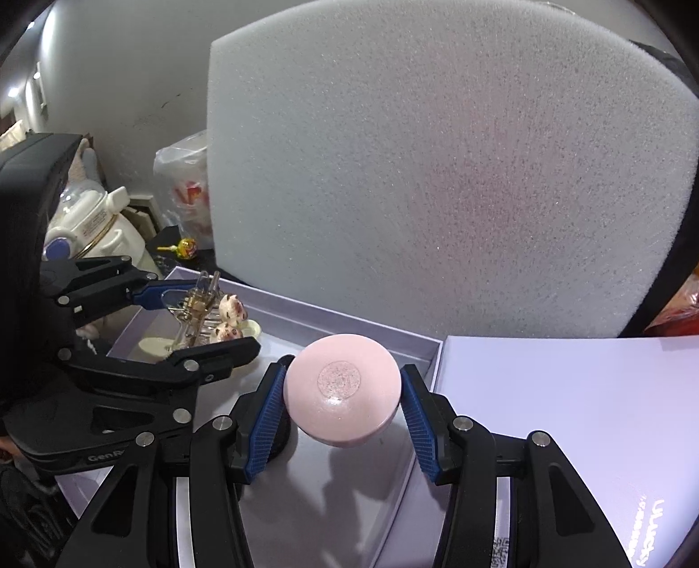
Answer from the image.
depth of the spot at pixel (373, 320): 20 cm
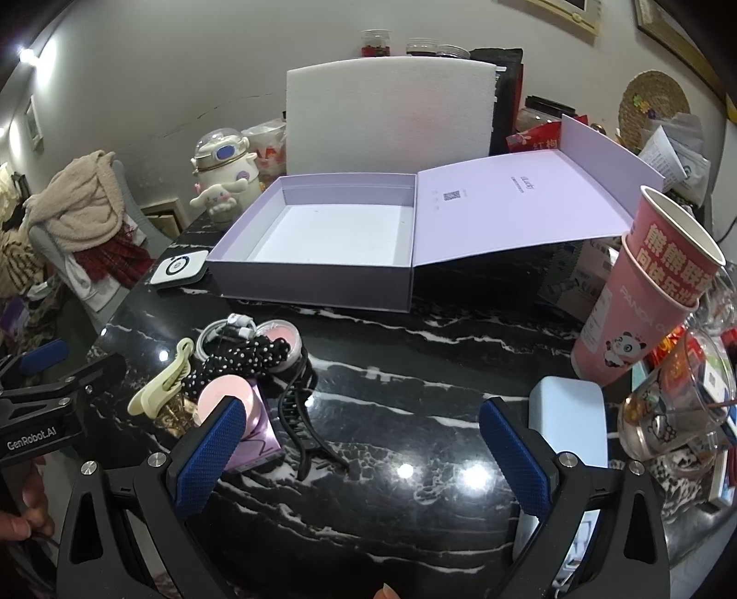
depth of the spot at pixel (601, 362): 18 cm
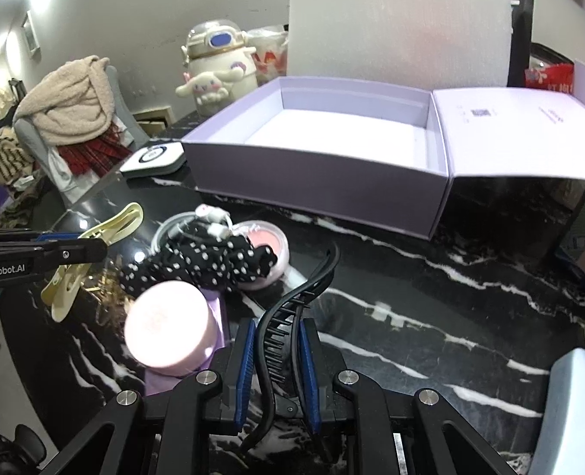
depth of the spot at pixel (128, 333): 11 cm
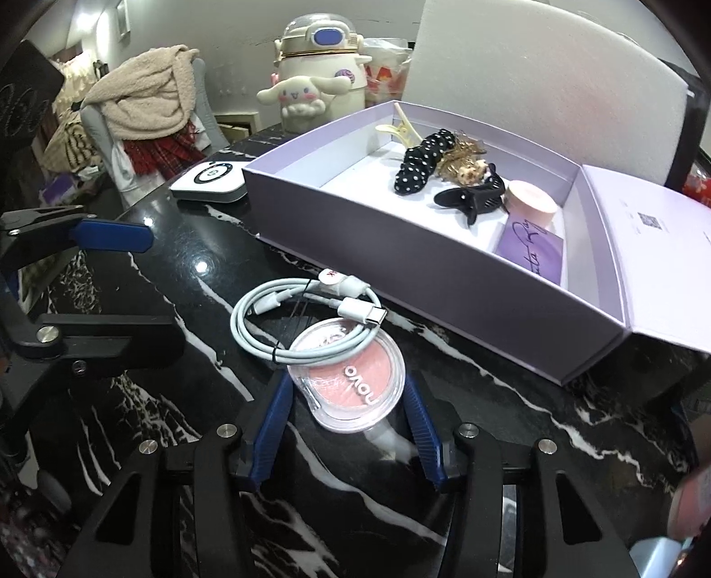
depth of the spot at pixel (152, 298): 16 cm
